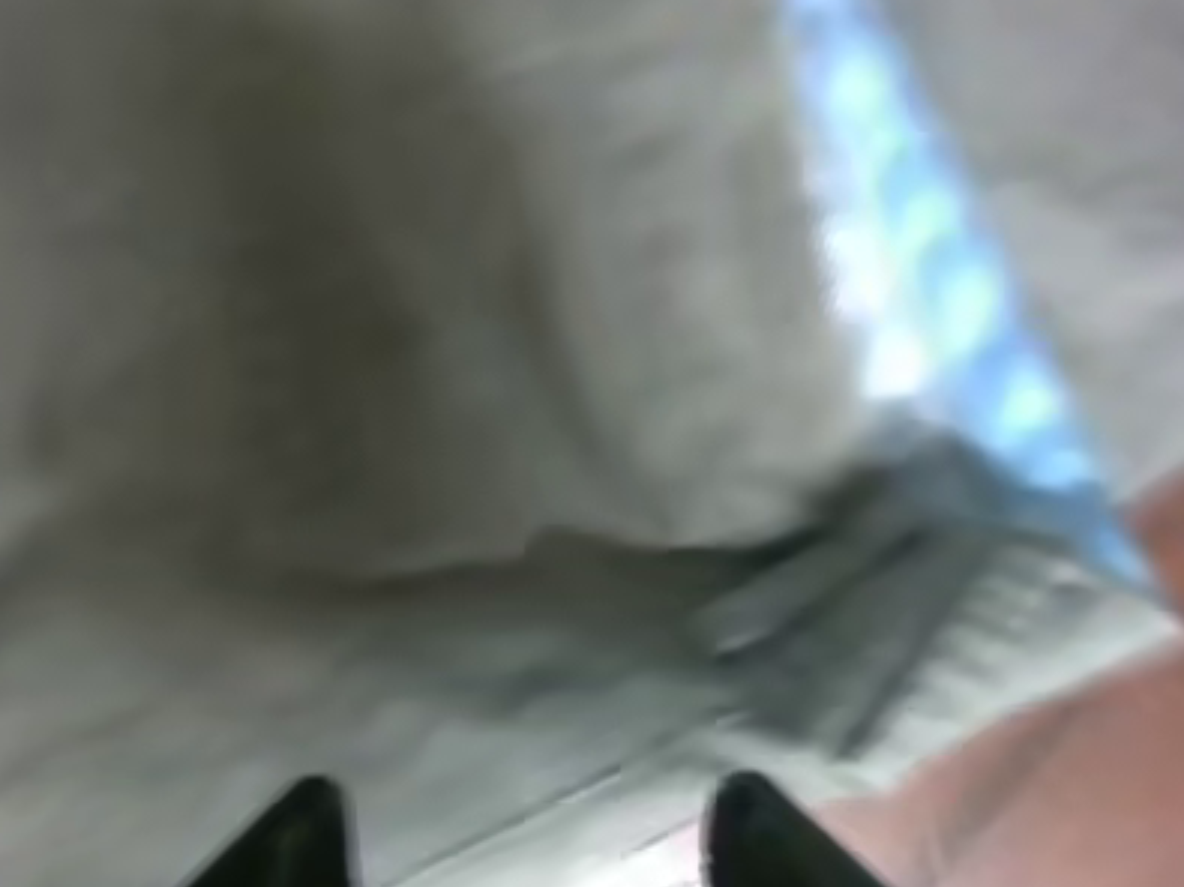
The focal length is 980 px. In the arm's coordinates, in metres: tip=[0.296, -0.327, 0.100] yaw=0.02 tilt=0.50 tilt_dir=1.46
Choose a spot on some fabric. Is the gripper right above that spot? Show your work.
Fabric: pixel (28, 193)
Going straight down, the gripper lands at: (489, 662)
Gap right in the image ≈ -0.096 m
Gap up in the image ≈ 0.095 m
Image right, in the arm's axes = (cos(yaw), sin(yaw)) = (cos(0.02), sin(0.02)) = (1.000, 0.020)
Image up, in the arm's axes = (-sin(yaw), cos(yaw)) = (-0.020, 1.000)
Move = gap right × image right + gap up × image up = -0.096 × (1.000, 0.020) + 0.095 × (-0.020, 1.000) = (-0.098, 0.093) m
Goal = tip + move = (0.296, -0.327) + (-0.098, 0.093) = (0.198, -0.234) m
Distance to move = √((-0.098)² + 0.093²) = 0.135 m
Lined up (within 0.02 m)? 0.135 ≥ 0.02, so no
